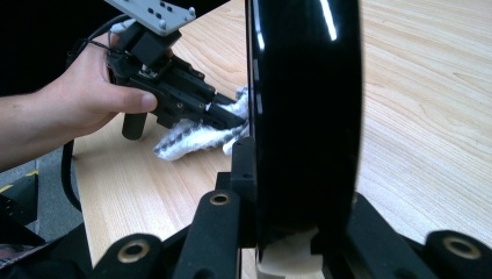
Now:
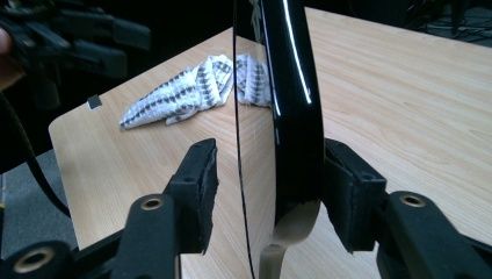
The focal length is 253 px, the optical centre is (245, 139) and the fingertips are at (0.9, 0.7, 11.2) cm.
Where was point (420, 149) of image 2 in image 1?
[472, 130]
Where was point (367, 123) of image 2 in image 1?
[404, 98]
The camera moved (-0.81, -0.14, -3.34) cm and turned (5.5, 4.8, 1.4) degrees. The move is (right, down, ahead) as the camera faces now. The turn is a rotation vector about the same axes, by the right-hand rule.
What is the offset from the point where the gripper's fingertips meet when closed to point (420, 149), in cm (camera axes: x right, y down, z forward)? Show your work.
In image 1: (472, 130)
Lens distortion: small
With the camera's turn undone = (472, 130) rotated by (-5.5, -4.8, -1.4) degrees = (436, 149)
Parallax in x = 436 − 420 = 16 px
Pixels from centre = 436 − 245 = 191 px
Depth = (focal length × move right − pixels from centre × move ahead) ÷ parallax = (253 × (-0.81) − 191 × (-3.34)) ÷ 16 = (-204.93 − (-637.94)) ÷ 16 = 433.01 ÷ 16 = 27.1 cm
Right of the camera ≈ 18.9 cm
Down from the camera ≈ 1.1 cm
Offset = (right, down, depth) − fingertips = (18.9, 1.1, 27.1) − (0.9, 0.7, 11.2) = (18.0, 0.4, 15.9) cm
Between the fingers? no
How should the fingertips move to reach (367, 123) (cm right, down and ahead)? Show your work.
In image 1: (404, 98)
Lens distortion: small
With the camera's turn undone = (404, 98) rotated by (-5.5, -4.8, -1.4) degrees = (374, 121)
Parallax in x = 374 − 367 = 7 px, too small to triangulate
Estimated depth ≈ 31.9 cm
Right of the camera = (x − centre x) × depth ÷ focal length = (367 − 245) × 31.9 ÷ 253 = 15.4 cm
Down from the camera = (y − centre y) × depth ÷ focal length = (123 − 139) × 31.9 ÷ 253 = -2.0 cm
Offset = (right, down, depth) − fingertips = (15.4, -2.0, 31.9) − (0.9, 0.7, 11.2) = (14.5, -2.7, 20.7) cm
Between the fingers? no
